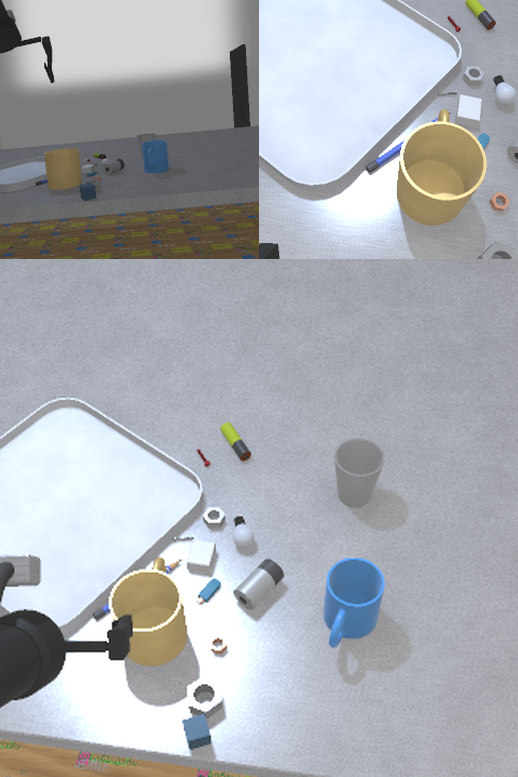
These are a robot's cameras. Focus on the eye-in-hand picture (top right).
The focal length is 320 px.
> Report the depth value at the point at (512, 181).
Approximately 37.8 centimeters.
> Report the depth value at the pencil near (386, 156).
Approximately 38.3 centimeters.
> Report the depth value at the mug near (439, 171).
Approximately 37.9 centimeters.
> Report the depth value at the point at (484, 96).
Approximately 44.8 centimeters.
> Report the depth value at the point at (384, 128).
Approximately 41.1 centimeters.
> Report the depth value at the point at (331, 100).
Approximately 43.2 centimeters.
